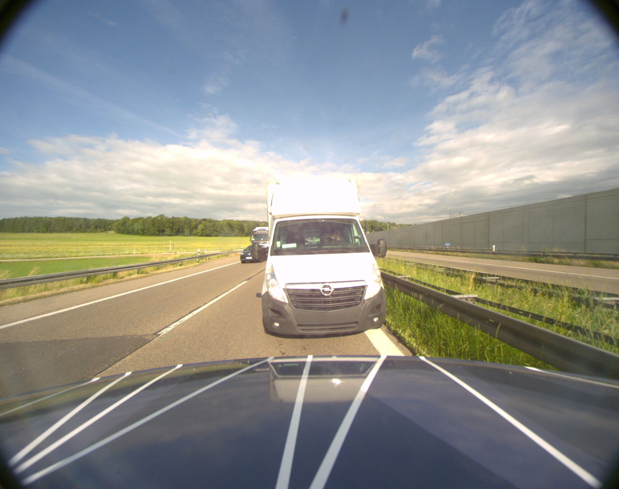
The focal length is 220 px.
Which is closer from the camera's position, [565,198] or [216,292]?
[216,292]

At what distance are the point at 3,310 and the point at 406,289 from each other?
11.4m

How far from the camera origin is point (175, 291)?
8.50 meters

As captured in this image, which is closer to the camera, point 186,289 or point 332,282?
point 332,282

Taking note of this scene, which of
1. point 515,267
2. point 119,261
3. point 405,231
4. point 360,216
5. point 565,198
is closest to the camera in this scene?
point 360,216

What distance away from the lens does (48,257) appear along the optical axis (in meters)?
48.3

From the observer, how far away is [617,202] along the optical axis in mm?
17263

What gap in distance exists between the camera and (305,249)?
15.0ft

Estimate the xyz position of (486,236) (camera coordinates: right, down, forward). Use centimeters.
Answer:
(2419, -138, 2997)

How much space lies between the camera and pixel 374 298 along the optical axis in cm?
312

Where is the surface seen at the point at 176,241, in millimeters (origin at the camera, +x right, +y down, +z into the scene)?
(-37096, -1430, 60106)

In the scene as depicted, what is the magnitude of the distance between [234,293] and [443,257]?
2549 centimetres

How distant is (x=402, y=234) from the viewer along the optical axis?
5619 centimetres

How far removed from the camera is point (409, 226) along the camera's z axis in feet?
170

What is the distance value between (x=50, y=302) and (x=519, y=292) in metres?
13.6

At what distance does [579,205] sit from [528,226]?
4.78 metres

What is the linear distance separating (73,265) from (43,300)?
38.8 meters

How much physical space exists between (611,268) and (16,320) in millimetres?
26689

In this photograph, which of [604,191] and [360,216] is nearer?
[360,216]

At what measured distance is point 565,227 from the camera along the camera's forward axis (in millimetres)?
20739

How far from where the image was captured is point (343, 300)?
2.99 m

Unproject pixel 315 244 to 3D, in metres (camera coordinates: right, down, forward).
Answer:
(0.12, -0.06, 5.21)

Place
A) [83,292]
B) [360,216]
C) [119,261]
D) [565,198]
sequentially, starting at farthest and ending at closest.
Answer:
[119,261] → [565,198] → [83,292] → [360,216]
